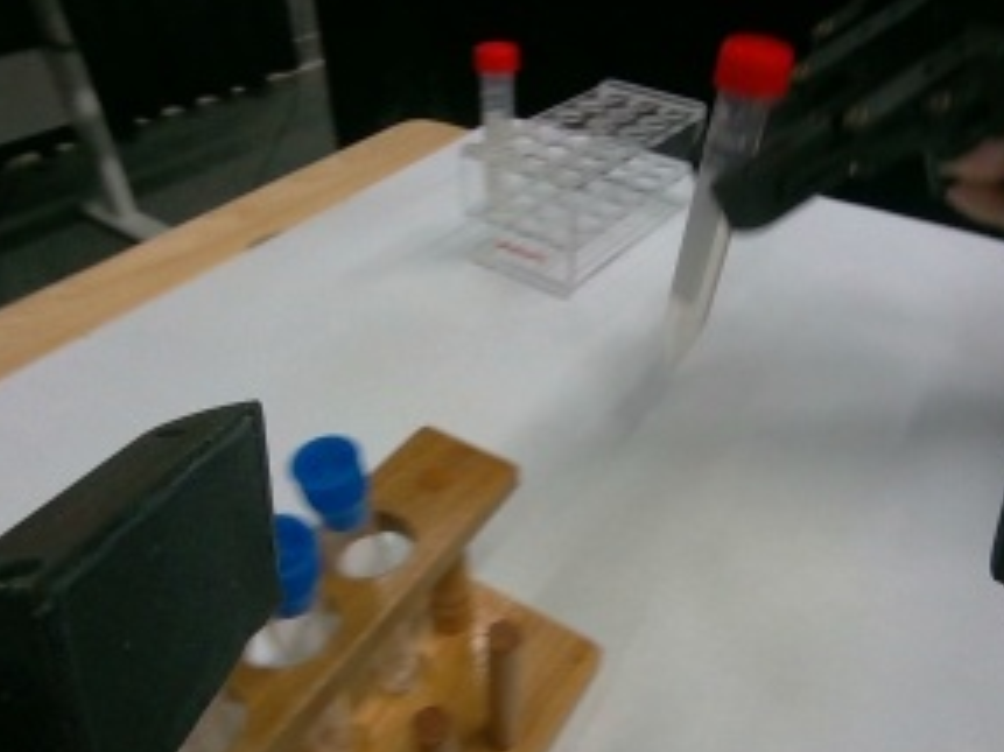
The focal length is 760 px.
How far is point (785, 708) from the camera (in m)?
0.259
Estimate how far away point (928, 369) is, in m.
0.409
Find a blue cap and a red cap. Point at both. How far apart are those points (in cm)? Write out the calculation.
Blue cap: pixel (330, 470), depth ≈ 17.1 cm
Red cap: pixel (757, 57), depth ≈ 21.4 cm
Offset across the image ≈ 15.6 cm
Depth offset = 21.4 - 17.1 = 4.3 cm
Total distance = √(offset across the image² + depth offset²) = √(15.6² + 4.3²) = 16.2 cm
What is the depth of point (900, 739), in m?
0.252
